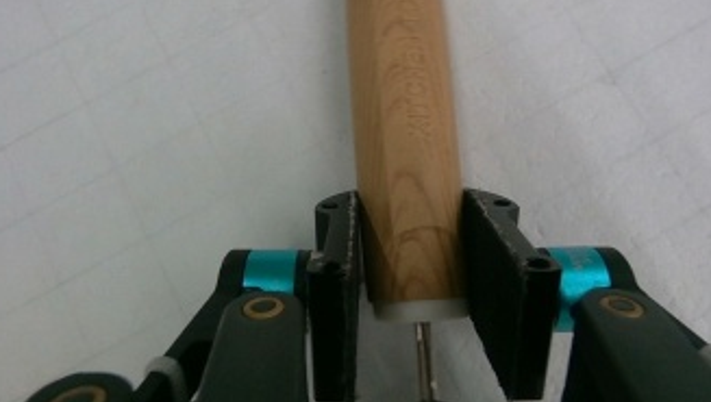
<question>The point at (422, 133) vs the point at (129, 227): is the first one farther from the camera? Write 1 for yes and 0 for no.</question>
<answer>0</answer>
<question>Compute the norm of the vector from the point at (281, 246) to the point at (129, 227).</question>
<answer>1.5 inches</answer>
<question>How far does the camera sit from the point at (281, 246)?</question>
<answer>4.5 inches</answer>
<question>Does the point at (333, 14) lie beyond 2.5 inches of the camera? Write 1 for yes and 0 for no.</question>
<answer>1</answer>
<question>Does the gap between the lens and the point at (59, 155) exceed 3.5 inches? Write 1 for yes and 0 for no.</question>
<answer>1</answer>
